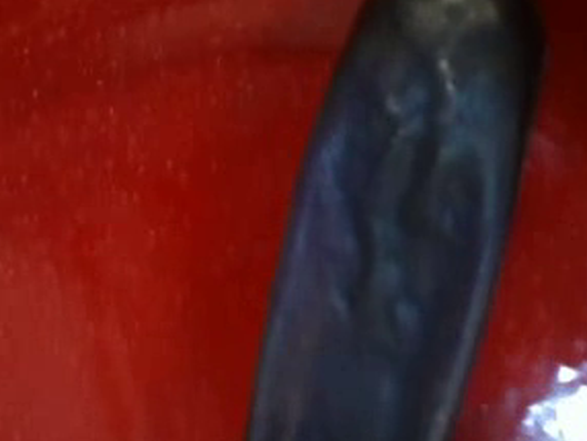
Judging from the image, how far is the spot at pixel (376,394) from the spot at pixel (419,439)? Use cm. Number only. 1.0
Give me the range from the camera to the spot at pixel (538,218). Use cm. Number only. 25.2
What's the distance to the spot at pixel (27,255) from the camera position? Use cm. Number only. 26.6
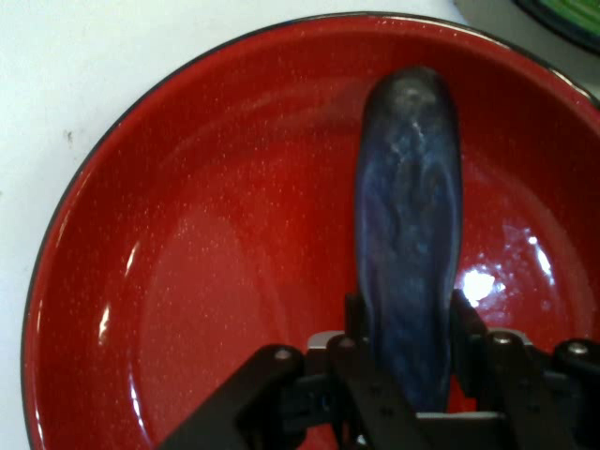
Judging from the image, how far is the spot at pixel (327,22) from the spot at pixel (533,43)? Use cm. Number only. 8.9
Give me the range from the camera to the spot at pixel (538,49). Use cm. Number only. 23.9
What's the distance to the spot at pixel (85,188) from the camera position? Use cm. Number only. 23.0
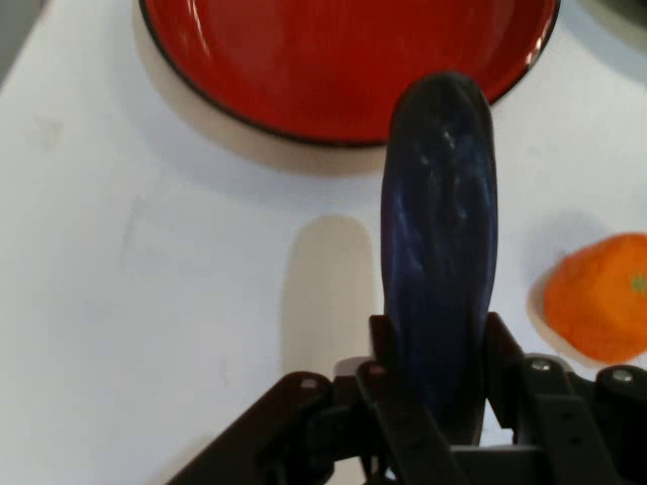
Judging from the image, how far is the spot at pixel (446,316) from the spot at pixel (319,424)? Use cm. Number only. 5.3
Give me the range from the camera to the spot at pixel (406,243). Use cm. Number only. 16.7
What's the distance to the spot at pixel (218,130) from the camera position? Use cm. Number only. 35.9
